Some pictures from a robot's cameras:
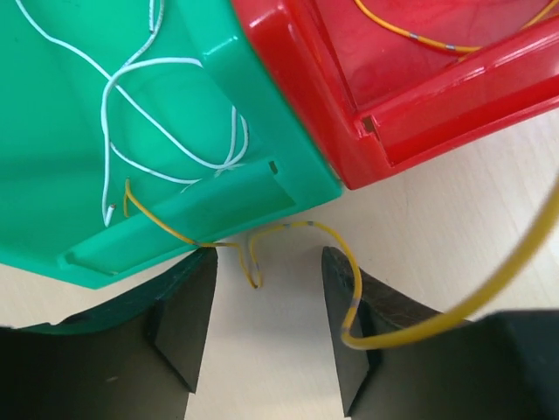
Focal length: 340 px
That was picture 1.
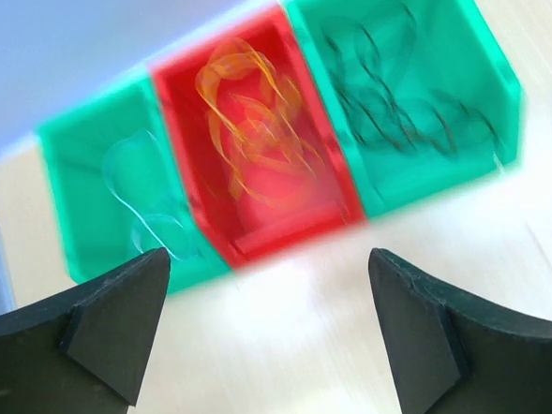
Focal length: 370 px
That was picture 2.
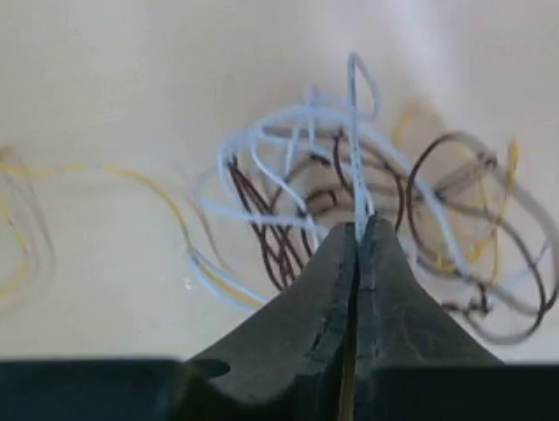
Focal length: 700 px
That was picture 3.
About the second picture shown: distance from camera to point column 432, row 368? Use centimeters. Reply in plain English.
Point column 432, row 368 lies at roughly 8.8 centimetres from the camera.
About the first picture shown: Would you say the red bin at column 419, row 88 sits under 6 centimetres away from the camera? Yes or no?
no
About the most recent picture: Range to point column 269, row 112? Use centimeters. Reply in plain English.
The camera sees point column 269, row 112 at a depth of 29.4 centimetres.
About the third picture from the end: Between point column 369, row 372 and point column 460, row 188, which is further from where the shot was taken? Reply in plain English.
Of point column 460, row 188 and point column 369, row 372, the one farther from the camera is point column 460, row 188.
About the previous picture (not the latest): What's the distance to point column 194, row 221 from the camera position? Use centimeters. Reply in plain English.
The camera is separated from point column 194, row 221 by 28.1 centimetres.
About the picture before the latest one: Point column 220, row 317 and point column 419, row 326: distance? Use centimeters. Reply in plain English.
Going straight from point column 220, row 317 to point column 419, row 326 covers 27.0 centimetres.
